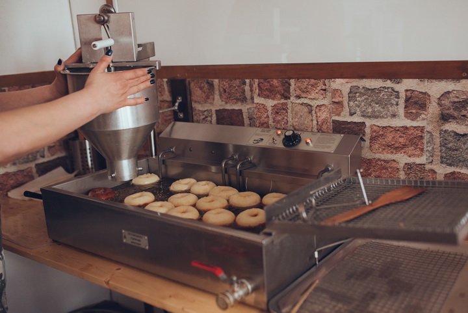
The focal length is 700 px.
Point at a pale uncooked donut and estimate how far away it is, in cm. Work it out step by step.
Pixel: (211, 203)
Endpoints: (195, 204), (227, 202)
Size in pixels = √((227 − 195)² + (204 − 202)²) = 32 px
True size ≈ 8.3 cm
Distance = focal length × true size / size in pixels = 700 × 8.3 / 32 = 181.6 cm
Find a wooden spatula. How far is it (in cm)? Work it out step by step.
Pixel: (377, 203)
Endpoints: (322, 224), (422, 187)
Size in pixels = √((422 − 322)² + (224 − 187)²) = 107 px
True size ≈ 23.0 cm
Distance = focal length × true size / size in pixels = 700 × 23.0 / 107 = 150.5 cm
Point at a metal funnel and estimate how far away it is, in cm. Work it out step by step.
Pixel: (125, 120)
Endpoints: (106, 4), (127, 179)
Size in pixels = √((127 − 106)² + (179 − 4)²) = 176 px
True size ≈ 42.8 cm
Distance = focal length × true size / size in pixels = 700 × 42.8 / 176 = 170.2 cm
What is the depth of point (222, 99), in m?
2.179
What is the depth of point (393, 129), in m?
1.865
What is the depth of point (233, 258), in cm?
149.0
